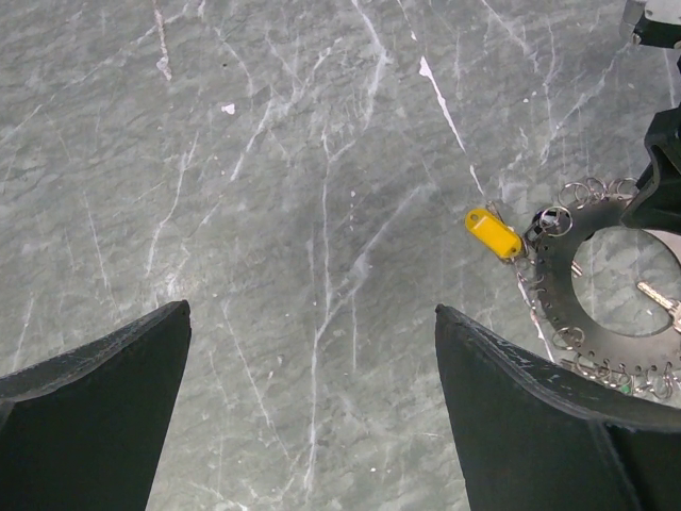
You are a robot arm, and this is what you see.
The spot at x=445, y=26 sits 42.5 cm from the camera.
The spot at x=134, y=180 is at a depth of 38.7 cm.
Along the camera's viewing axis, the spot at x=223, y=311 is 35.4 cm out.
The camera is separated from the spot at x=345, y=85 by 40.9 cm.
